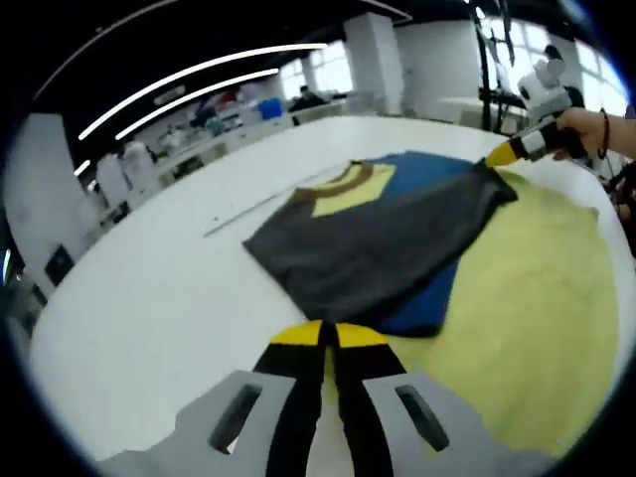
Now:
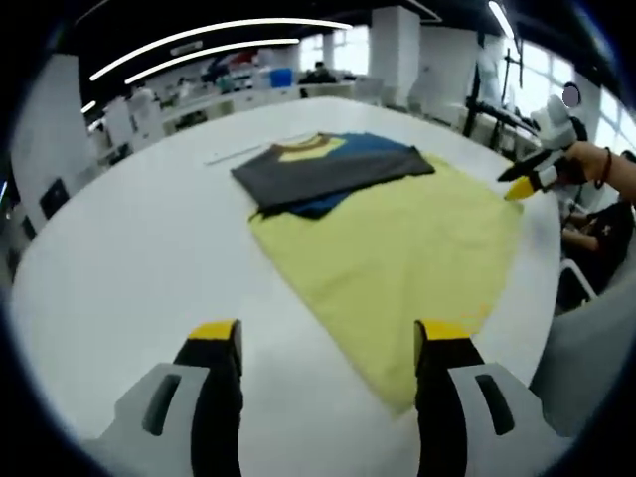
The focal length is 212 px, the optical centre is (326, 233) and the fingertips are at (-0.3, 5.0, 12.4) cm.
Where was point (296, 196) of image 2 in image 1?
[376, 295]
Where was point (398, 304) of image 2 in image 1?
out of view
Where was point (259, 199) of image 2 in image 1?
[308, 306]
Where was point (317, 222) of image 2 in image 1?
[435, 340]
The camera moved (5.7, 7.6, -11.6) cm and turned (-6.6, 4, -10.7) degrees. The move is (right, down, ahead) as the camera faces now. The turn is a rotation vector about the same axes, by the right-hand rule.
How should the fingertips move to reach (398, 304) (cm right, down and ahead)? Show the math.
Match in image 1: out of view, so can't triangulate
Estimated depth ≈ 15.4 cm
Right of the camera ≈ 5.8 cm
Down from the camera ≈ 5.6 cm
From the fingertips = (right, down, depth) - fingertips = (5.8, 5.6, 15.4) - (-0.3, 5.0, 12.4) = (6.1, 0.6, 3.0) cm
Would the fingertips close on that exact spot? no
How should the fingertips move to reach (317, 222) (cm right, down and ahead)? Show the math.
Match in image 1: (435, 340)
Lens distortion: too large to triangulate
Estimated depth ≈ 22.5 cm
Right of the camera = (x - centre x) · depth / focal length = (317 - 326) · 22.5 / 212 = -1.0 cm
Down from the camera = (y - centre y) · depth / focal length = (222 - 233) · 22.5 / 212 = -1.2 cm
From the fingertips = (right, down, depth) - fingertips = (-1.0, -1.2, 22.5) - (-0.3, 5.0, 12.4) = (-0.7, -6.2, 10.1) cm
Would the fingertips close on that exact spot? no
